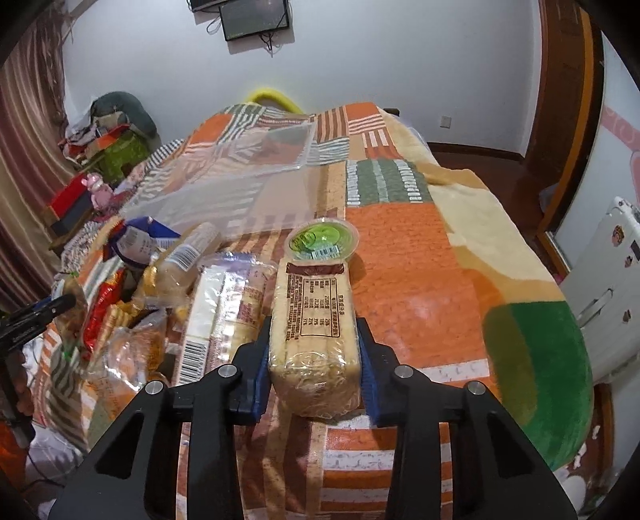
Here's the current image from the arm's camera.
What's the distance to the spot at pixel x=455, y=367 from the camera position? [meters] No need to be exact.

It's 0.12 m away.

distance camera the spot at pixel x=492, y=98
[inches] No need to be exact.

About 46 in.

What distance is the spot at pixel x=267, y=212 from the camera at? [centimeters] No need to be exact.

25 cm from the camera.

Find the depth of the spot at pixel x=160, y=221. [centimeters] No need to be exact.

Approximately 26 cm.

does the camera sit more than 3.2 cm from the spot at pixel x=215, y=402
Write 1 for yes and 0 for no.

1

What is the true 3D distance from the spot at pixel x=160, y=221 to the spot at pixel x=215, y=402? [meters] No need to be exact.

Roughly 0.27 m.

